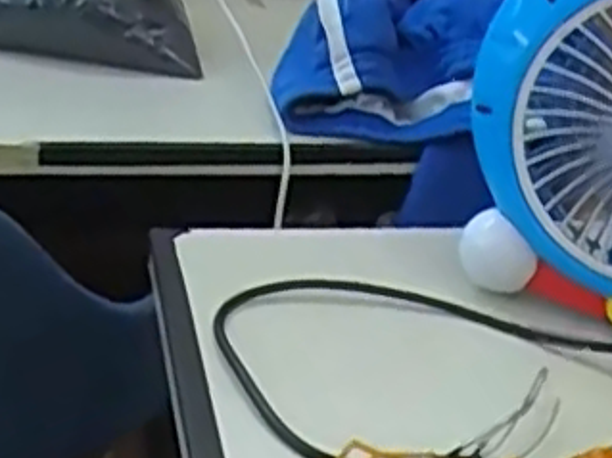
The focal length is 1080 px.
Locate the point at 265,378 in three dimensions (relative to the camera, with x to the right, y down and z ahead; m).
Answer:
(-0.023, 0.086, 0.632)

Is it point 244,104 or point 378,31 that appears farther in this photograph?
point 244,104

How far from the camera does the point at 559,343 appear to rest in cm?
65.1

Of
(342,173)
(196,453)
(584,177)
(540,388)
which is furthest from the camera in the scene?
(342,173)

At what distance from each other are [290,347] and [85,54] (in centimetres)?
54.1

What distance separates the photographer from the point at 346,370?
645 mm

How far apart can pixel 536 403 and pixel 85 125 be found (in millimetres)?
664

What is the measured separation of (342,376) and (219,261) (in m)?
0.120

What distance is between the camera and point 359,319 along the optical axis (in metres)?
0.661

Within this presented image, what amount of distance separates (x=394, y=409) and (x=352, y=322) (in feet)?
0.196

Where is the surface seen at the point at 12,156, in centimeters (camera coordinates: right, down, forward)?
(-23.0, -5.8, 86.9)

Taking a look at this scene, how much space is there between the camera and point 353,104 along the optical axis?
3.217 ft

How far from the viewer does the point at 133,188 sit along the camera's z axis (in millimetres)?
932

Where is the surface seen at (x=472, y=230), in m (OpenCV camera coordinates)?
(0.109, 0.001, 0.700)

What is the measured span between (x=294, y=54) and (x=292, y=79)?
0.122ft

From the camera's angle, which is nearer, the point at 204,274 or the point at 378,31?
the point at 204,274

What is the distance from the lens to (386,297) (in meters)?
0.666

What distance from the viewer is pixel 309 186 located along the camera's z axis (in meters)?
0.950

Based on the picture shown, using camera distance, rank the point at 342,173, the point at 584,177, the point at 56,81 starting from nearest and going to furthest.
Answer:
the point at 584,177
the point at 342,173
the point at 56,81

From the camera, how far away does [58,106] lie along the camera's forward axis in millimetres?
1079

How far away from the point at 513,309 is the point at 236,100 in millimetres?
542

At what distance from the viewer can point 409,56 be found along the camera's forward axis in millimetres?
992

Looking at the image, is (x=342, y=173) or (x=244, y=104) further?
(x=244, y=104)
